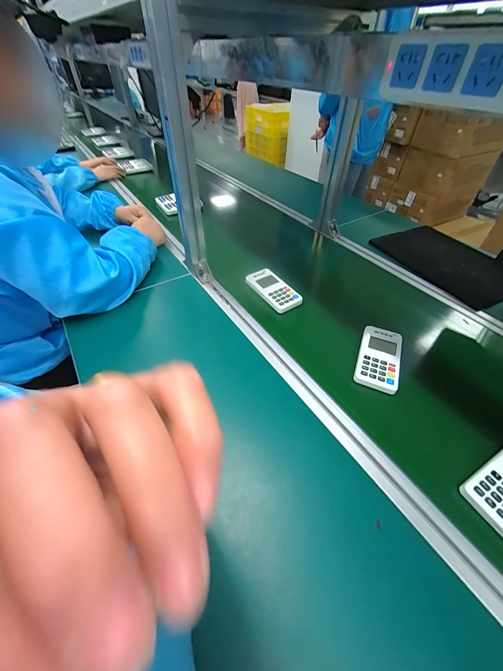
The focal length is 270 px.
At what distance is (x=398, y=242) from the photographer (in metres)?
0.88

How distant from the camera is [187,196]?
0.57 meters

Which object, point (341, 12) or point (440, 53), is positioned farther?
point (341, 12)

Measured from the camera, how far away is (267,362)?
49.9 cm

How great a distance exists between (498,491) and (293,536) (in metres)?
0.27

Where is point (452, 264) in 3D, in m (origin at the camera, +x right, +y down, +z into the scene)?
(0.622, -0.221, 0.836)

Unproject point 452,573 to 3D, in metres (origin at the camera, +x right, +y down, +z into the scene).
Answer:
(0.224, 0.265, 0.301)

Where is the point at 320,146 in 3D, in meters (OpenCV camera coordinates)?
(0.429, -1.183, 1.692)

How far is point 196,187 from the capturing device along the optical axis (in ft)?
1.82

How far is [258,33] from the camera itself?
475 mm

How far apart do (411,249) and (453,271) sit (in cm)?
15.2

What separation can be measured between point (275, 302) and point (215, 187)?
2.907 feet

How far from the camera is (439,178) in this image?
67.31 inches

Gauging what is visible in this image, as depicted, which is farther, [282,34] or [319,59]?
[282,34]

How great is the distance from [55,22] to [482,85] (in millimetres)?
647

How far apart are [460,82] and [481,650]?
0.55 meters

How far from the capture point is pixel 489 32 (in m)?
0.26

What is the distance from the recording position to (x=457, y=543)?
0.32 meters

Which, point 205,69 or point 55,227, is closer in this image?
point 55,227

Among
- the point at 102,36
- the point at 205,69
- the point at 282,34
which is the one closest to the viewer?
the point at 282,34

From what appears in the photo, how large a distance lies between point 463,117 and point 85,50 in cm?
203.7

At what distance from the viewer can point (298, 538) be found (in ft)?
1.07

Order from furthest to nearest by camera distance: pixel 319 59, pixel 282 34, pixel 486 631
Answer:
pixel 282 34
pixel 319 59
pixel 486 631
